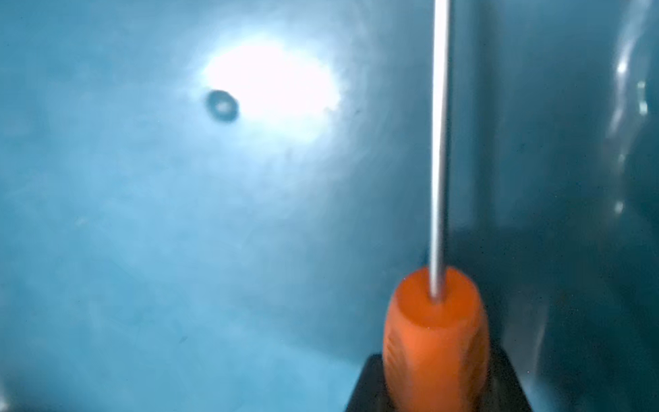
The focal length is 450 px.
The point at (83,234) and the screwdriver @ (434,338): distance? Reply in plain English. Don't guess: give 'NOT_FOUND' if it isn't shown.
Straight line: 7.3 cm.
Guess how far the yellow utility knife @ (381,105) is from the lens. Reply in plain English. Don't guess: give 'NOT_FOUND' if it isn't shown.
NOT_FOUND
